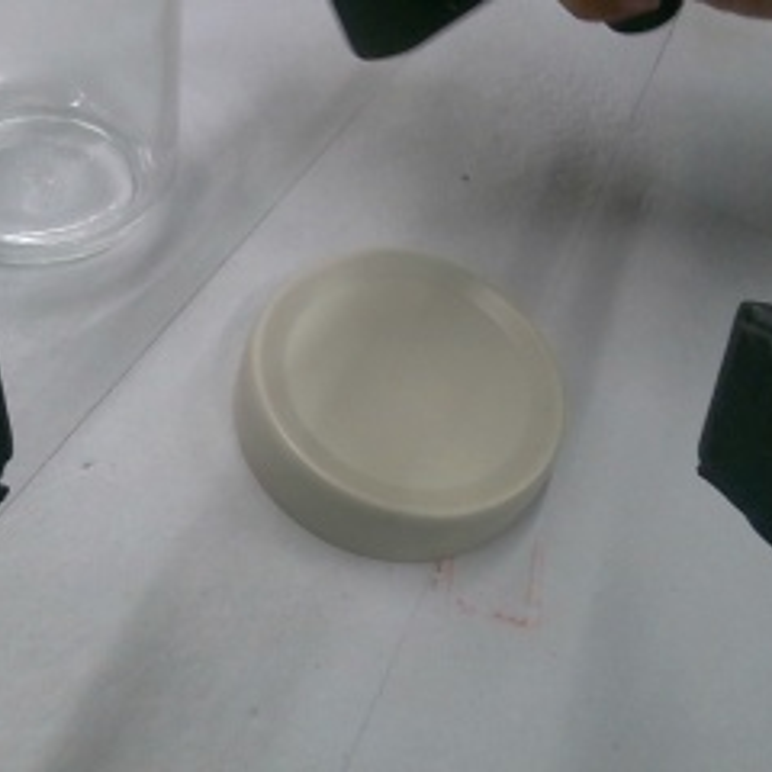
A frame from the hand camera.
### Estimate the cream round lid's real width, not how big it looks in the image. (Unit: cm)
8.0 cm

